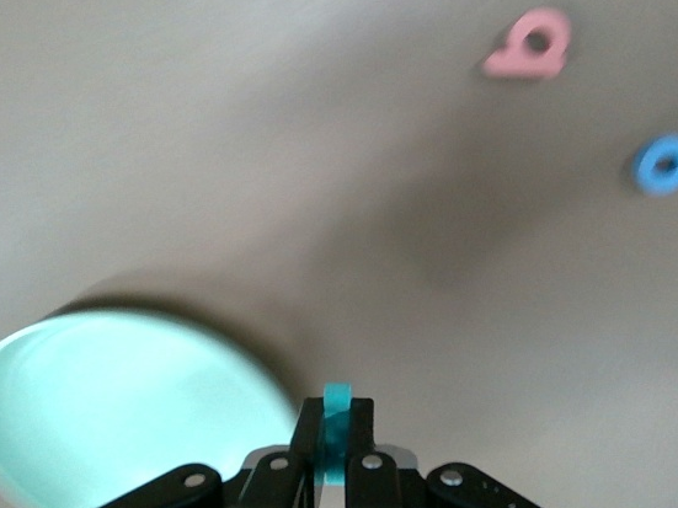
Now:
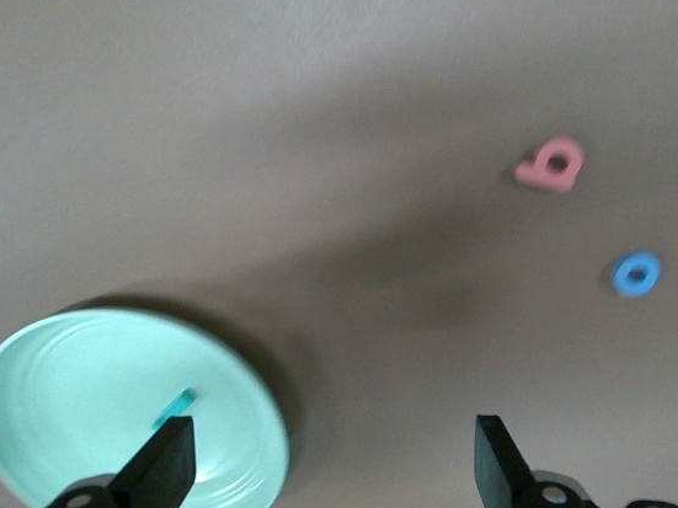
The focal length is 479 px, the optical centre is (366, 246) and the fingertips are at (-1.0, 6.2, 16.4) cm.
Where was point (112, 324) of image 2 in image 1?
[101, 327]
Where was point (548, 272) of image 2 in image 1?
[554, 183]
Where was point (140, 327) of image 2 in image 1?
[131, 328]
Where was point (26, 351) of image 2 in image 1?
[14, 362]
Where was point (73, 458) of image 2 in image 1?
[83, 472]
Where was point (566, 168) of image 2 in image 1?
[551, 47]
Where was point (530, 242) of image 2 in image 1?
[525, 150]
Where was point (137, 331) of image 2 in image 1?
[129, 332]
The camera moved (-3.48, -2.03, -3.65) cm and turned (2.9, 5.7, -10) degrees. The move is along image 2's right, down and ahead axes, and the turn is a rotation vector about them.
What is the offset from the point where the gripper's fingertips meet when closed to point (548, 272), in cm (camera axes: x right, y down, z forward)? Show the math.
Match in image 1: (554, 183)
Lens distortion: small
Corrected for the turn = (554, 183) rotated by (-2.9, -5.7, 10) degrees = (506, 237)
Shift in x = 506 - 548 = -42 px
Pixels from centre = 506 - 366 = 140 px
Depth = (focal length * move right - pixels from centre * move ahead) / shift = (479 * (-3.48) - 140 * (-3.65)) / (-42) = (-1666.92 - (-511)) / (-42) = -1155.92 / (-42) = 27.5 cm
Right of the camera = (x - centre x) * depth / focal length = (548 - 366) * 27.5 / 479 = 10.4 cm
Down from the camera = (y - centre y) * depth / focal length = (272 - 246) * 27.5 / 479 = 1.5 cm
From the fingertips = (right, down, depth) - fingertips = (10.4, 1.5, 27.5) - (-1.0, 6.2, 16.4) = (11.4, -4.7, 11.1) cm
Would the fingertips close on that exact spot? no
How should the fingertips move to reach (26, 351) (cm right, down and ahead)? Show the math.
Match in image 1: (14, 362)
Lens distortion: small
Corrected for the turn = (14, 362) rotated by (-2.9, -5.7, 10) degrees = (-89, 325)
Shift in x = -89 - 26 = -115 px
Pixels from centre = -89 - 366 = -455 px
Depth = (focal length * move right - pixels from centre * move ahead) / shift = (479 * (-3.48) - (-455) * (-3.65)) / (-115) = (-1666.92 - 1660.75) / (-115) = -3327.67 / (-115) = 28.9 cm
Right of the camera ≈ -20.8 cm
Down from the camera ≈ 6.4 cm
From the fingertips = (right, down, depth) - fingertips = (-20.8, 6.4, 28.9) - (-1.0, 6.2, 16.4) = (-19.8, 0.2, 12.5) cm
Would the fingertips close on that exact spot? no
